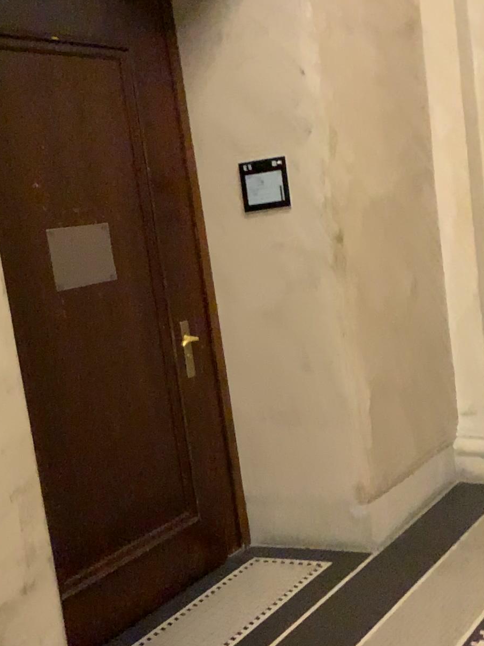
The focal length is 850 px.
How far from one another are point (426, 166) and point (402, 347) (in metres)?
0.93

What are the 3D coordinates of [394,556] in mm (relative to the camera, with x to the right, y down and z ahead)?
(637, 977, 3558)

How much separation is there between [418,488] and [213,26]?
228cm

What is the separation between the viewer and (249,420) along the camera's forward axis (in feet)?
12.4

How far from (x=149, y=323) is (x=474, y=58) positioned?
2138mm

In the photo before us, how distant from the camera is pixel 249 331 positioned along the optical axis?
3.70 meters

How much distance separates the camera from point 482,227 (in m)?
4.33

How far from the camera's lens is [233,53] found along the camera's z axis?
138 inches

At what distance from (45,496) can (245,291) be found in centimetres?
127

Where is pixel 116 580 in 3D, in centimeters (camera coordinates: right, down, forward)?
(-47, 96, 317)

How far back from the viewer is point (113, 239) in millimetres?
3249

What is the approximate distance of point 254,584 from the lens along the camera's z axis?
3436 mm

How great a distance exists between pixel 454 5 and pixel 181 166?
1.64m

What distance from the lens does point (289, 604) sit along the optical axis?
127 inches

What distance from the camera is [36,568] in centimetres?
216

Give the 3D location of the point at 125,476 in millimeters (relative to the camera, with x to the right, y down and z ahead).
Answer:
(-448, 588, 3262)

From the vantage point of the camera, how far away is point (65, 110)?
3.08 metres

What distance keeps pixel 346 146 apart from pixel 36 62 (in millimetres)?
1316
